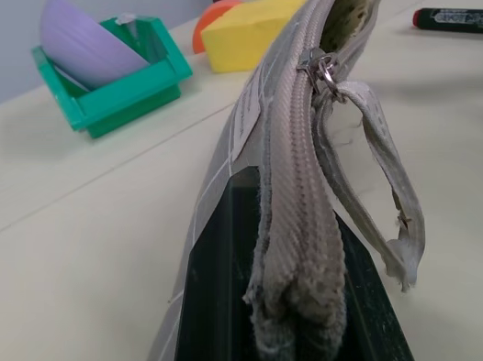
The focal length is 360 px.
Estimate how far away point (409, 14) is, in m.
0.39
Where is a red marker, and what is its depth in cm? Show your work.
Location: (475, 19)
Edge pixels: (468, 32), (469, 9)
Apparent span = √((469 - 468)² + (32 - 9)²) = 23 px
Actual span ≈ 1.9 cm
Distance from the camera = focal length × actual span / apparent span = 360 × 1.9 / 23 = 29.7 cm
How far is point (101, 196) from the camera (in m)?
0.26
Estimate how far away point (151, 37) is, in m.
0.37
